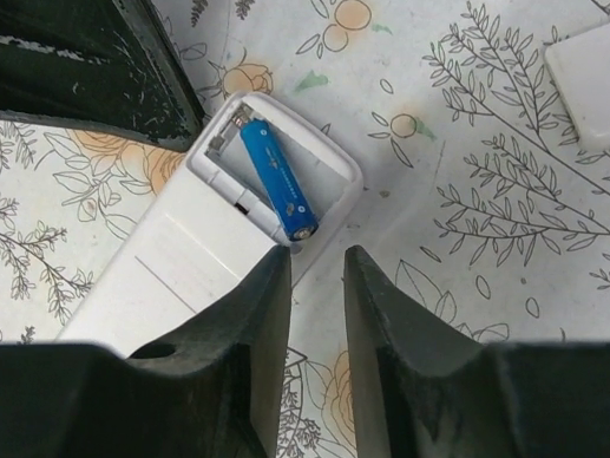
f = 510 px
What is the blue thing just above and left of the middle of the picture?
A battery
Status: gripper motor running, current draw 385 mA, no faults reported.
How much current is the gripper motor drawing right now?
385 mA
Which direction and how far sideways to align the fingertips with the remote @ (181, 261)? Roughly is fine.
4 cm to the left to line up with the remote @ (181, 261).
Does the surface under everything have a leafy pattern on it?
Yes, it is printed with leaves and branches.
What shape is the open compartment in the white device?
Roughly rectangular with rounded corners
